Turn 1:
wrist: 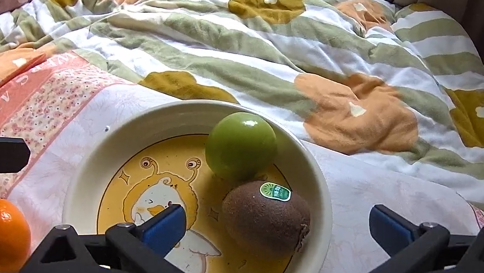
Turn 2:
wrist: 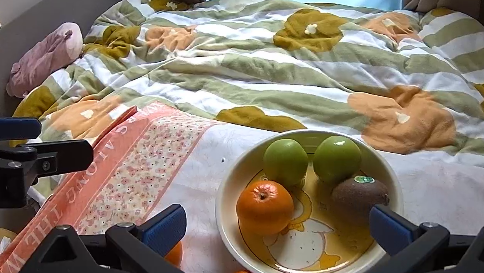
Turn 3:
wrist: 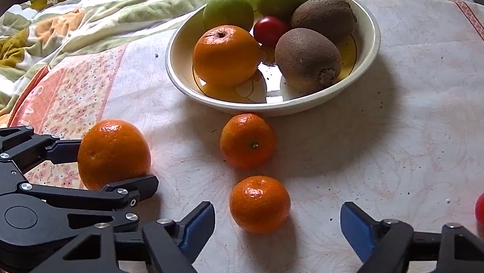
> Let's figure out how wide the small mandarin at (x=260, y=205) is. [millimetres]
approx. 37 millimeters
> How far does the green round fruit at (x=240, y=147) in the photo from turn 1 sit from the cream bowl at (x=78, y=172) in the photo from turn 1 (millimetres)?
approx. 135 millimeters
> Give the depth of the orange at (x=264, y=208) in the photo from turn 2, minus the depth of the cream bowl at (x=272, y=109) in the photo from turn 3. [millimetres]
82 millimeters
